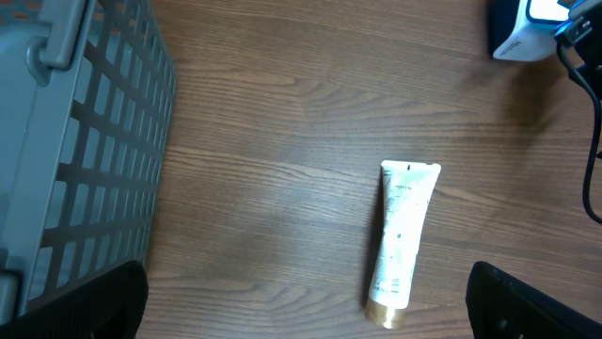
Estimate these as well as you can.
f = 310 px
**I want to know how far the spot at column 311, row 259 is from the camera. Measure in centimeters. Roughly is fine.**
about 41 centimeters

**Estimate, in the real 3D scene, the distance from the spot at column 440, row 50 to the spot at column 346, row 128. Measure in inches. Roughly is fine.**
about 8 inches

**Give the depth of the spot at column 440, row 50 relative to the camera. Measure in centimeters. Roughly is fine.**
about 47 centimeters

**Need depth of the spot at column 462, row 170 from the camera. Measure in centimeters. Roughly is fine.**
about 44 centimeters

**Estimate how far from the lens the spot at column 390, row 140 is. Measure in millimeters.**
about 440 millimeters

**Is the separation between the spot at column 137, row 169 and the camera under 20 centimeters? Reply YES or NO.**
NO

